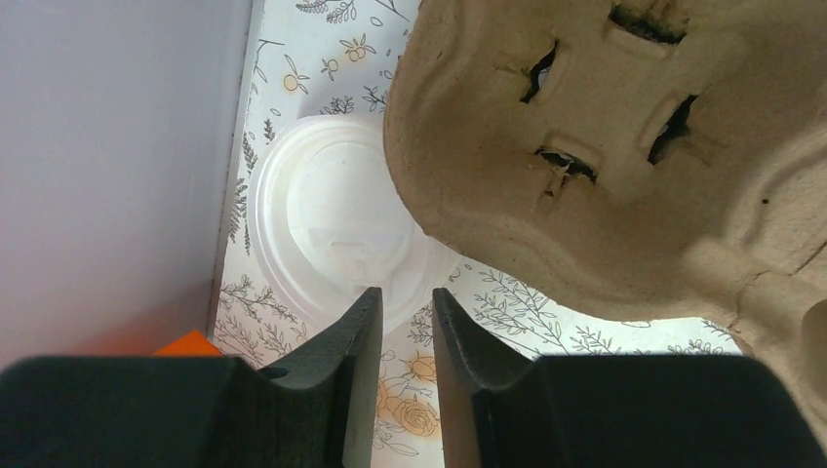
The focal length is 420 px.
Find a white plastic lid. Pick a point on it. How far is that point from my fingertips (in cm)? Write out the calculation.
Where the fingertips would meet: pixel (409, 291), depth: about 14.9 cm
White plastic lid: pixel (339, 241), depth: about 18.3 cm
Ahead = object depth - fingertip depth = 18.3 - 14.9 = 3.4 cm
Right of the fingertips: about -3.1 cm
Down from the fingertips: about -1.7 cm
Distance = sqrt(ahead^2 + right^2 + down^2) = sqrt(3.4^2 + (-3.1)^2 + (-1.7)^2) = 4.9 cm
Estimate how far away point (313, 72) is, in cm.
21.0
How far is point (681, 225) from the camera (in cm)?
11.6
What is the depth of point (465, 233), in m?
0.125
